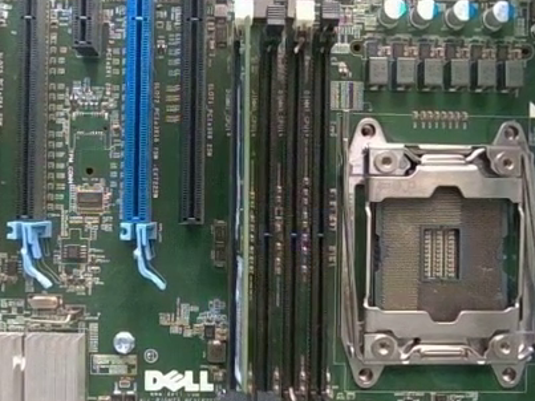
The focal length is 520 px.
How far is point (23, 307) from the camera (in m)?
0.20
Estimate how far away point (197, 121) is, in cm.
19.8
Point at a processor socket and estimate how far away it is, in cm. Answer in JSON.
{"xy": [449, 240], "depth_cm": 20.2}
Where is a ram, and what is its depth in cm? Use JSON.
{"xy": [242, 194], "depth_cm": 19.3}
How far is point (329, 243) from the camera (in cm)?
20.2
